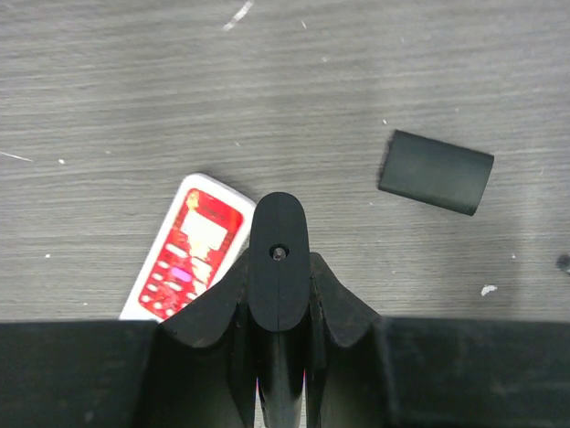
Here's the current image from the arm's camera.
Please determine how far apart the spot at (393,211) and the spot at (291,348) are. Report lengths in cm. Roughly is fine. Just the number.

19

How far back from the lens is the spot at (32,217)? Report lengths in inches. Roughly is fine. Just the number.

11

